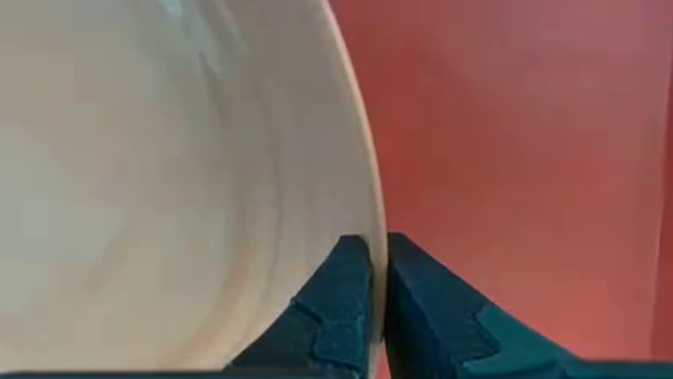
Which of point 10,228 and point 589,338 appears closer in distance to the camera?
point 10,228

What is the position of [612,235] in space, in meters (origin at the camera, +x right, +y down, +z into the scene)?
(0.081, 0.013, 0.160)

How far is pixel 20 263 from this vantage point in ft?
0.491

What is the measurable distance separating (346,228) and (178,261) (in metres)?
0.051

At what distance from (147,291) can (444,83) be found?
0.102m

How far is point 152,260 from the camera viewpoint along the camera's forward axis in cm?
14.7

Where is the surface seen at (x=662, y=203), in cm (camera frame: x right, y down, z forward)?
(9.3, 0.4, 15.6)

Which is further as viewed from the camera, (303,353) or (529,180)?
(529,180)

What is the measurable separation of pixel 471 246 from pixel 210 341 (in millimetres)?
82

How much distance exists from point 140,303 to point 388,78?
9.5 cm

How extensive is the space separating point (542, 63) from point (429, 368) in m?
0.108

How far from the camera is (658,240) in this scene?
6.25 inches

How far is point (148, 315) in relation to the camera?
15.2 centimetres

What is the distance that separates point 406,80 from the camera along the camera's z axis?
15.5 centimetres

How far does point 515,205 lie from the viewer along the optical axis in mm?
161

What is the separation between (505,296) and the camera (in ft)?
0.557

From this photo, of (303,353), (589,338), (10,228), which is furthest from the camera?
(589,338)

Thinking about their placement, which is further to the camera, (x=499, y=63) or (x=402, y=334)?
(x=499, y=63)

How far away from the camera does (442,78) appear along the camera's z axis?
0.504 ft

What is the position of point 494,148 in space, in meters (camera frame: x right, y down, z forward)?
(0.046, -0.012, 0.157)

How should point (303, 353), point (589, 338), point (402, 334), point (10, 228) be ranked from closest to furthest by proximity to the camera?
point (303, 353)
point (402, 334)
point (10, 228)
point (589, 338)

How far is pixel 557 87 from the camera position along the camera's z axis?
5.94 inches

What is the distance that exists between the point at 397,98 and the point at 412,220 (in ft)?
0.122
